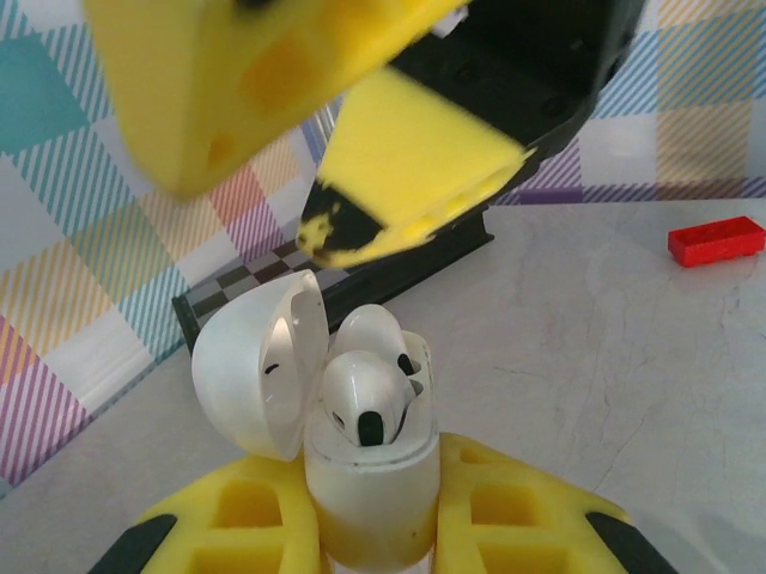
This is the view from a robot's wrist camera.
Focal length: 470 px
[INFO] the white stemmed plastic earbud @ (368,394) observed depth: 6 cm
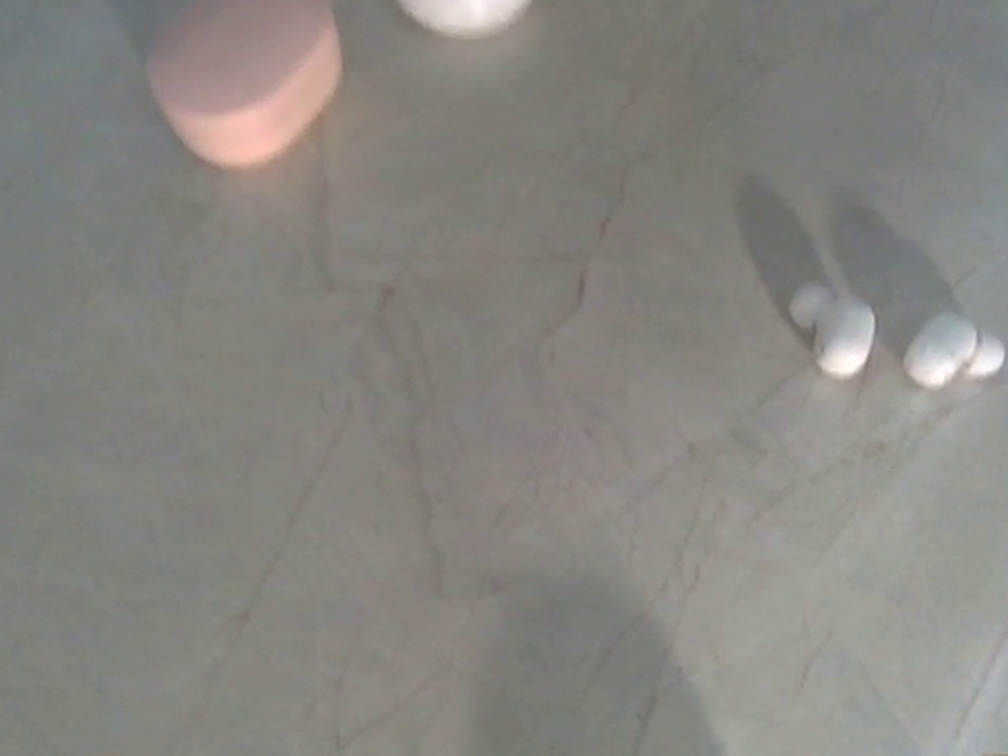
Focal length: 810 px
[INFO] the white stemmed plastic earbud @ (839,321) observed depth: 22 cm
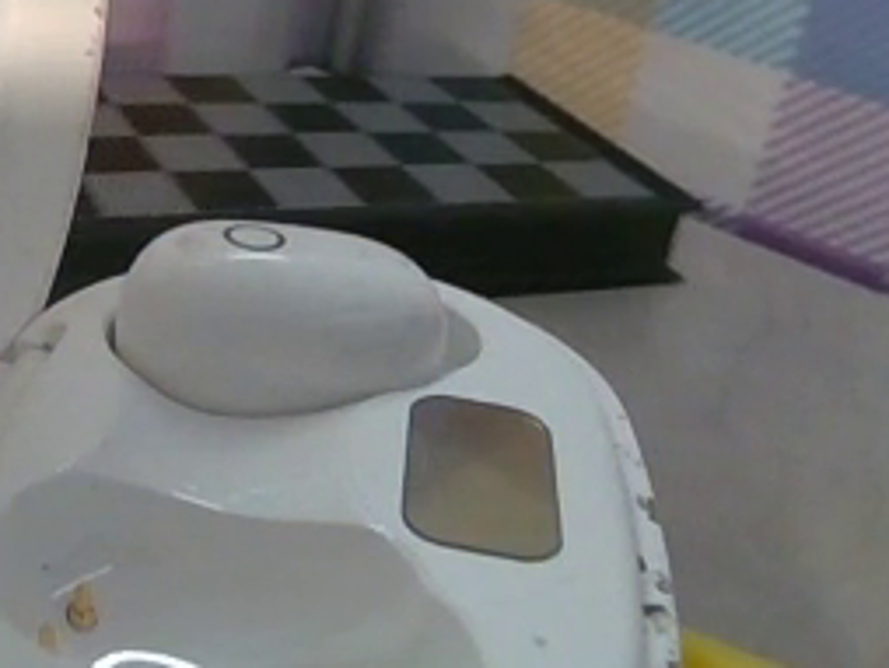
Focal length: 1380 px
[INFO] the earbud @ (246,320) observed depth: 8 cm
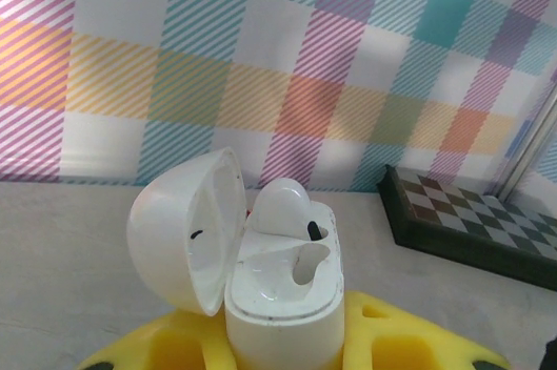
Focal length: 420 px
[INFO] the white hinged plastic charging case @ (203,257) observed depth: 7 cm
